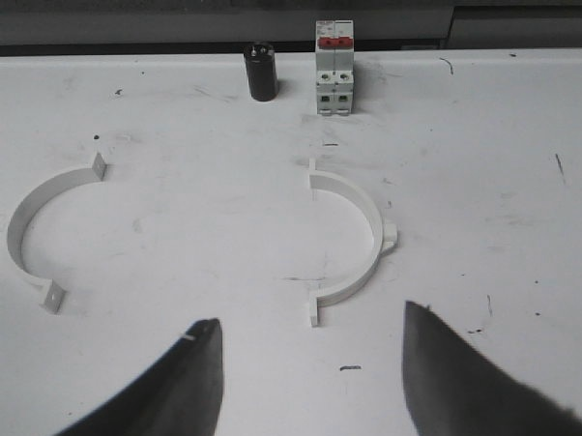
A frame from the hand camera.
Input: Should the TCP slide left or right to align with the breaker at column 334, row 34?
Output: Right, as far as I can tell.
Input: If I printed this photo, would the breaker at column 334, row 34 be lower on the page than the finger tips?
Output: No.
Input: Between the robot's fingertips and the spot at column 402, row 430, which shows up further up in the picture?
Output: The robot's fingertips are further up in the picture.
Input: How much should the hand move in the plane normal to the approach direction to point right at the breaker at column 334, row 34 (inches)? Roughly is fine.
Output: Shift 1 in right and 3 in up.
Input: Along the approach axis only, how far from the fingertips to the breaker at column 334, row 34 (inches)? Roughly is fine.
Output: 15 in along the approach axis.
